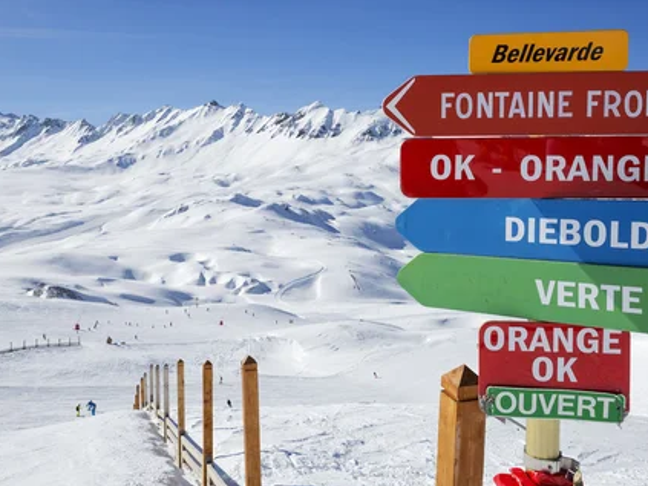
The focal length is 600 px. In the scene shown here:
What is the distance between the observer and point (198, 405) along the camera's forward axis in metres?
23.2

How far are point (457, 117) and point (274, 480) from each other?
6583 millimetres

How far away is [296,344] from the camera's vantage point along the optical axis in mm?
44816

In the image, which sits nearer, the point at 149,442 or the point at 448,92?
the point at 448,92

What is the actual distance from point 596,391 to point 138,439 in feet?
38.7

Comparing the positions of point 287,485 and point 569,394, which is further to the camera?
point 287,485

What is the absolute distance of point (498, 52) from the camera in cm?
323

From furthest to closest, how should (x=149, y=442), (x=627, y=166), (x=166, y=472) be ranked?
(x=149, y=442) → (x=166, y=472) → (x=627, y=166)

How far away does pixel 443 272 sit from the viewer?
10.9 feet

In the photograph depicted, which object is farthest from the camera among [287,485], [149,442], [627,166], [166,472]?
[149,442]

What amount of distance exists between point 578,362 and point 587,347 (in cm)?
9

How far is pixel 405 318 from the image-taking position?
58.0m

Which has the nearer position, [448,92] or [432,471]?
[448,92]

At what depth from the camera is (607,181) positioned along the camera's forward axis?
3.00 m

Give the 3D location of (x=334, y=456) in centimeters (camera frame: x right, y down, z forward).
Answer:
(17, 346, 986)

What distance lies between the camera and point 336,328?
150 ft

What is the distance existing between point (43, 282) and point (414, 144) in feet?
268

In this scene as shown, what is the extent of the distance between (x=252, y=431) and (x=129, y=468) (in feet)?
16.6

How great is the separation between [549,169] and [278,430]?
33.7 feet

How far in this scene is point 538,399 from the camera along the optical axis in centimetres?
308

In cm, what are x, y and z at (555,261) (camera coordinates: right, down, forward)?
(116, 9, 306)

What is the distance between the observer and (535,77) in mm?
3129

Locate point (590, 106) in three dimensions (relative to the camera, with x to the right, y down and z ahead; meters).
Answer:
(1.35, -0.69, 3.06)
